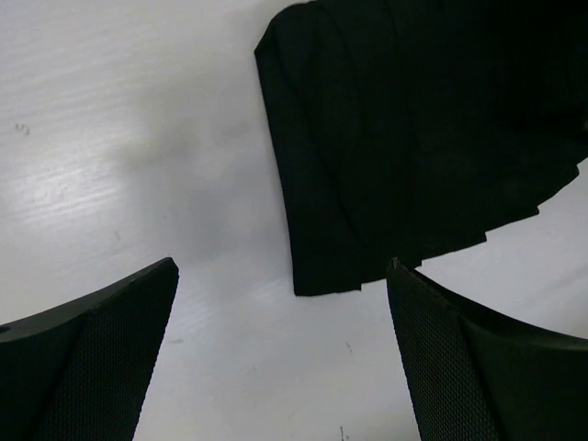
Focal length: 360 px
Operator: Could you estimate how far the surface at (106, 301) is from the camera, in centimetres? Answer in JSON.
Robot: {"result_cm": 9.7}
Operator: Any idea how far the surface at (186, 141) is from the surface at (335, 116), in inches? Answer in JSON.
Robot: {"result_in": 4.0}
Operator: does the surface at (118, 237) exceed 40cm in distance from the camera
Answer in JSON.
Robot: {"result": false}
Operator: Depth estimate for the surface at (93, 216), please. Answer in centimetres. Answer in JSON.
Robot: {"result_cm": 22.9}
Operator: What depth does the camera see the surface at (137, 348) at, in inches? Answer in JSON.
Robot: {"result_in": 4.4}
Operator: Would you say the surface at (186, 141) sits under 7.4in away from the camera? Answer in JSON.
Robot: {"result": false}
